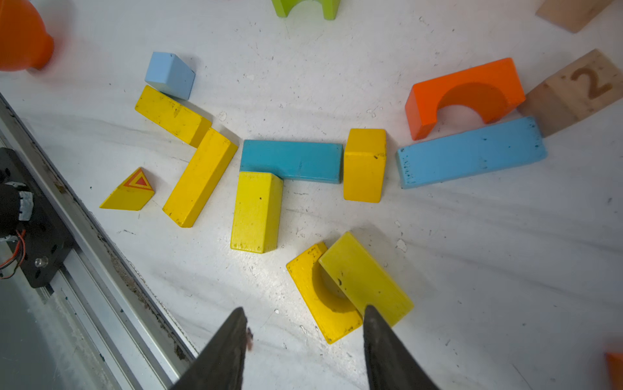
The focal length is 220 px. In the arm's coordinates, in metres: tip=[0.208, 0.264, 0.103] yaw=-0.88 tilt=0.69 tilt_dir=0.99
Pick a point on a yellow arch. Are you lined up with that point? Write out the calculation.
Yellow arch: pixel (313, 290)
Spot straight below the gripper: (325, 287)
Offset right in the picture ≈ -0.008 m
Offset up in the picture ≈ -0.001 m
Picture right, in the arm's axes = (cos(yaw), sin(yaw)) = (cos(-0.88), sin(-0.88)) = (0.637, -0.771)
Picture up, in the arm's axes = (-sin(yaw), cos(yaw)) = (0.771, 0.637)
Move = offset right × picture right + offset up × picture up = -0.008 × (0.637, -0.771) + (-0.001) × (0.771, 0.637) = (-0.006, 0.006) m
Target = tip + move = (0.208, 0.264) + (-0.006, 0.006) = (0.202, 0.270) m
Length of the move = √((-0.006)² + 0.006²) = 0.008 m
Lined up (within 0.02 m)? 0.008 < 0.02, so yes
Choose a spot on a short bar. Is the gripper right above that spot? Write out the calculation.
Short bar: pixel (256, 210)
Spot straight below the gripper: (325, 287)
Offset right in the picture ≈ -0.053 m
Offset up in the picture ≈ 0.052 m
Picture right, in the arm's axes = (cos(yaw), sin(yaw)) = (cos(-0.88), sin(-0.88)) = (0.637, -0.771)
Picture up, in the arm's axes = (-sin(yaw), cos(yaw)) = (0.771, 0.637)
Move = offset right × picture right + offset up × picture up = -0.053 × (0.637, -0.771) + 0.052 × (0.771, 0.637) = (0.006, 0.074) m
Target = tip + move = (0.208, 0.264) + (0.006, 0.074) = (0.214, 0.338) m
Length of the move = √(0.006² + 0.074²) = 0.074 m
Lined up (within 0.02 m)? 0.074 ≥ 0.02, so no
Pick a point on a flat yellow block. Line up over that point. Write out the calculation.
Flat yellow block: pixel (367, 276)
Spot straight below the gripper: (325, 287)
Offset right in the picture ≈ 0.030 m
Offset up in the picture ≈ 0.009 m
Picture right, in the arm's axes = (cos(yaw), sin(yaw)) = (cos(-0.88), sin(-0.88)) = (0.637, -0.771)
Picture up, in the arm's axes = (-sin(yaw), cos(yaw)) = (0.771, 0.637)
Move = offset right × picture right + offset up × picture up = 0.030 × (0.637, -0.771) + 0.009 × (0.771, 0.637) = (0.026, -0.017) m
Target = tip + move = (0.208, 0.264) + (0.026, -0.017) = (0.234, 0.247) m
Length of the move = √(0.026² + (-0.017)²) = 0.031 m
Lined up already (within 0.02 m)? 0.031 ≥ 0.02, so no
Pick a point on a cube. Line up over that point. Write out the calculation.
Cube: pixel (364, 165)
Spot straight below the gripper: (325, 287)
Offset right in the picture ≈ 0.031 m
Offset up in the picture ≈ 0.082 m
Picture right, in the arm's axes = (cos(yaw), sin(yaw)) = (cos(-0.88), sin(-0.88)) = (0.637, -0.771)
Picture up, in the arm's axes = (-sin(yaw), cos(yaw)) = (0.771, 0.637)
Move = offset right × picture right + offset up × picture up = 0.031 × (0.637, -0.771) + 0.082 × (0.771, 0.637) = (0.083, 0.028) m
Target = tip + move = (0.208, 0.264) + (0.083, 0.028) = (0.291, 0.292) m
Length of the move = √(0.083² + 0.028²) = 0.088 m
Lined up already (within 0.02 m)? 0.088 ≥ 0.02, so no
